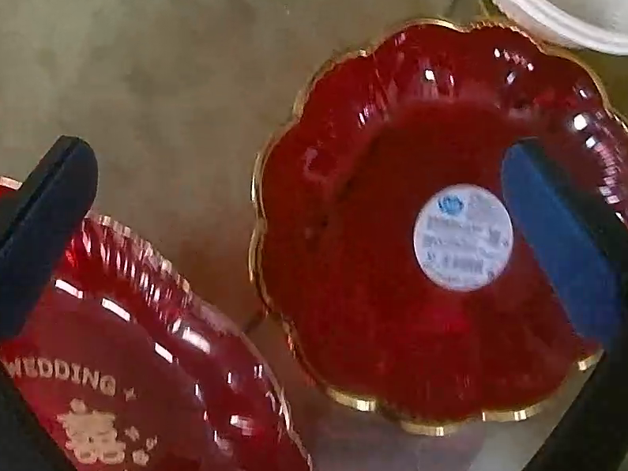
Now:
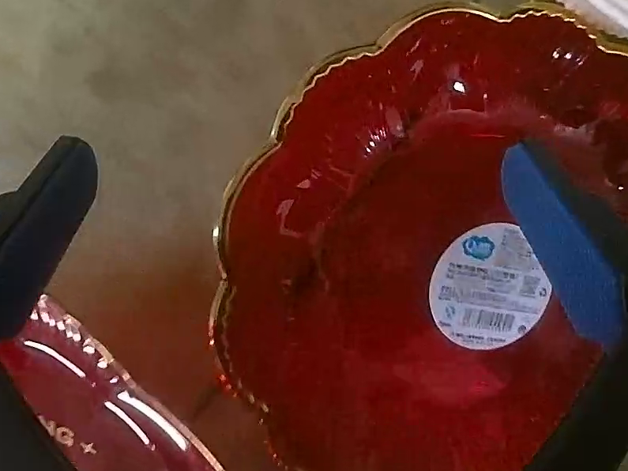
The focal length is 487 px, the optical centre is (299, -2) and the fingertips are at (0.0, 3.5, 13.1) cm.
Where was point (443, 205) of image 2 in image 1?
[422, 171]
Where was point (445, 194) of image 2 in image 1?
[422, 162]
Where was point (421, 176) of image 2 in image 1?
[403, 149]
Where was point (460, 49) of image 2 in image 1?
[432, 52]
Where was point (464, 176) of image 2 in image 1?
[437, 149]
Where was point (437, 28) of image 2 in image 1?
[413, 35]
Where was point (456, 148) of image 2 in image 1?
[430, 128]
